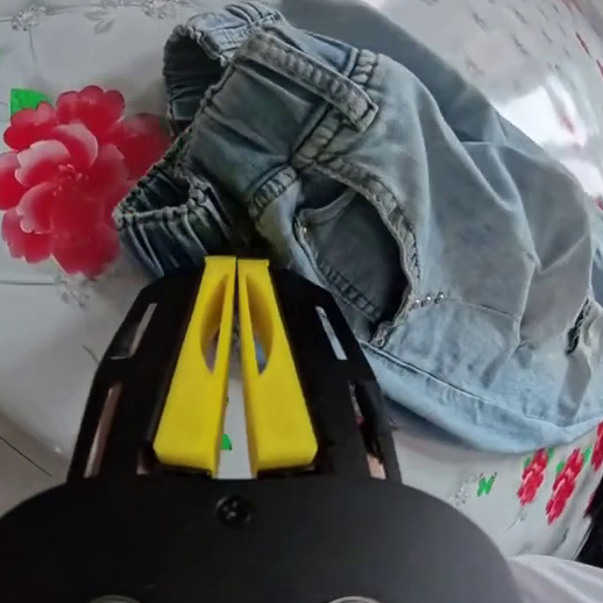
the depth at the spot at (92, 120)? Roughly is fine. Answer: roughly 16 cm
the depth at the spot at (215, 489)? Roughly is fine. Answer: roughly 5 cm
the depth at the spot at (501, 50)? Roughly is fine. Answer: roughly 34 cm
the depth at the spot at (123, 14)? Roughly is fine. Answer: roughly 16 cm
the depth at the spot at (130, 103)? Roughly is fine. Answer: roughly 17 cm
